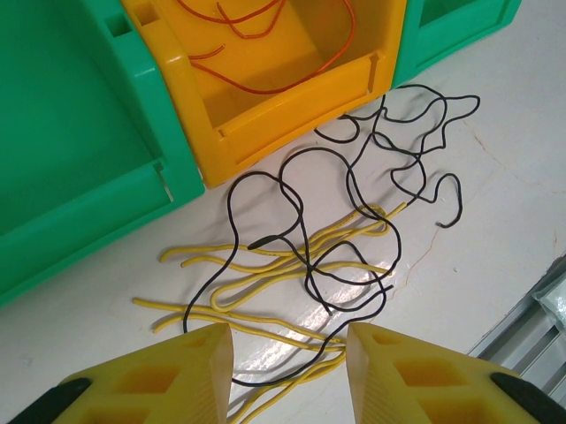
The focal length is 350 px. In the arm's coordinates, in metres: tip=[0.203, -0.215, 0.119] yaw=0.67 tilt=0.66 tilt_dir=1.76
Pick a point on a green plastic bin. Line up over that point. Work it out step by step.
Green plastic bin: at (97, 162)
Spot straight below the gripper: (224, 298)
Gap right in the image ≈ -0.065 m
Gap up in the image ≈ 0.071 m
Image right, in the arm's axes = (cos(yaw), sin(yaw)) = (cos(0.67), sin(0.67)) = (0.784, 0.621)
Image up, in the arm's axes = (-sin(yaw), cos(yaw)) = (-0.621, 0.784)
Move = gap right × image right + gap up × image up = -0.065 × (0.784, 0.621) + 0.071 × (-0.621, 0.784) = (-0.095, 0.015) m
Target = tip + move = (0.203, -0.215) + (-0.095, 0.015) = (0.108, -0.200) m
Distance to move = √((-0.095)² + 0.015²) = 0.096 m
Lined up already (within 0.02 m)? 0.096 ≥ 0.02, so no
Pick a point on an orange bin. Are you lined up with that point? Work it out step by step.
Orange bin: at (234, 125)
Spot straight below the gripper: (224, 298)
Gap right in the image ≈ -0.004 m
Gap up in the image ≈ 0.080 m
Image right, in the arm's axes = (cos(yaw), sin(yaw)) = (cos(0.67), sin(0.67)) = (0.784, 0.621)
Image up, in the arm's axes = (-sin(yaw), cos(yaw)) = (-0.621, 0.784)
Move = gap right × image right + gap up × image up = -0.004 × (0.784, 0.621) + 0.080 × (-0.621, 0.784) = (-0.053, 0.060) m
Target = tip + move = (0.203, -0.215) + (-0.053, 0.060) = (0.150, -0.155) m
Distance to move = √((-0.053)² + 0.060²) = 0.080 m
Lined up (within 0.02 m)? 0.080 ≥ 0.02, so no
